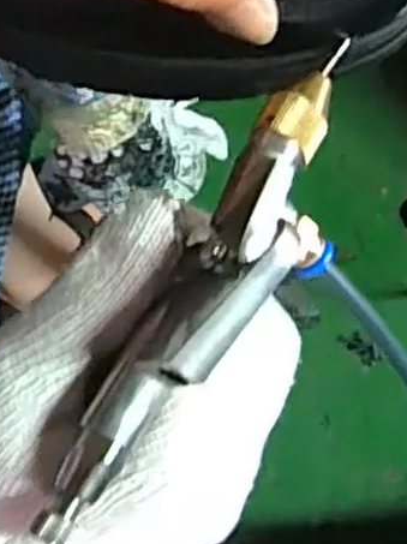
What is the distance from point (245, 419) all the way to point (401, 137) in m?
0.810

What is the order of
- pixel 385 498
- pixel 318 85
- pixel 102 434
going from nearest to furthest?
1. pixel 102 434
2. pixel 318 85
3. pixel 385 498

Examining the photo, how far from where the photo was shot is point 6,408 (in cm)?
19.2

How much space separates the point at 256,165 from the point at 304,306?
69.0cm

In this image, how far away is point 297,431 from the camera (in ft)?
2.851

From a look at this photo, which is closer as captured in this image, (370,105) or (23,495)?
(23,495)

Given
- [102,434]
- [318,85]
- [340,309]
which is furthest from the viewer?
[340,309]

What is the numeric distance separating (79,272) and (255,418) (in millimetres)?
61

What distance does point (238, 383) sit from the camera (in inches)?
8.21

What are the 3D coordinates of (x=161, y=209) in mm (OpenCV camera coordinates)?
(-10, -14, 194)

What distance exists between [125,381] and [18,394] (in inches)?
1.03

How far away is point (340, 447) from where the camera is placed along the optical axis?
852 millimetres

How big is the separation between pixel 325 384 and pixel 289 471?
4.23 inches

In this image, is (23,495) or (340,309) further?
(340,309)

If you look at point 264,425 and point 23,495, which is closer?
point 23,495

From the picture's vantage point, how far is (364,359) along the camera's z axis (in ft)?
2.939

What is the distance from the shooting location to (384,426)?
0.855 meters

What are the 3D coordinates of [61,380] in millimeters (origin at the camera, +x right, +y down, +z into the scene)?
(-34, 26, 195)

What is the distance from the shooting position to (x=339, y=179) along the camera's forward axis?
95.8 centimetres

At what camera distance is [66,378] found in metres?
0.195

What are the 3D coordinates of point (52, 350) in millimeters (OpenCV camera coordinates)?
(-35, 19, 193)

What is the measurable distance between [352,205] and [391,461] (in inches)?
11.78

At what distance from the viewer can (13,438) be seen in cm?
19.1
